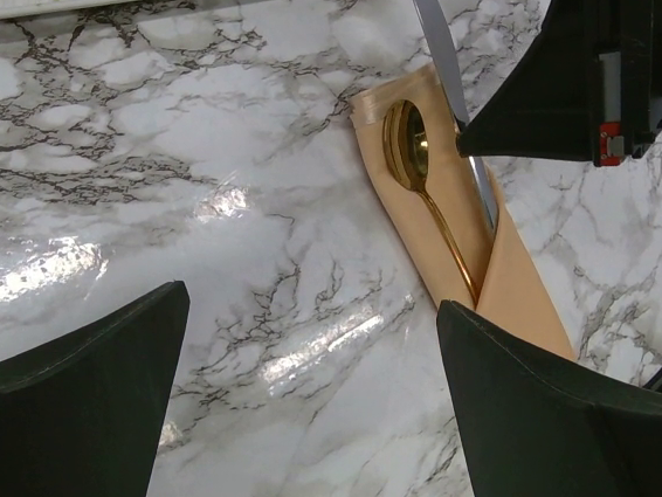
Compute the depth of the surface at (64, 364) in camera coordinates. Approximately 3.5 inches
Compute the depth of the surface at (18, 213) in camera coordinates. Approximately 7.9 inches
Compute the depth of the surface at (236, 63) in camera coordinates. Approximately 10.0 inches
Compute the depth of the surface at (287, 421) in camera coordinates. Approximately 9.7 inches
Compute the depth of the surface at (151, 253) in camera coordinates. Approximately 8.8 inches
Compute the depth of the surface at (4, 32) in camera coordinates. Approximately 8.1 inches
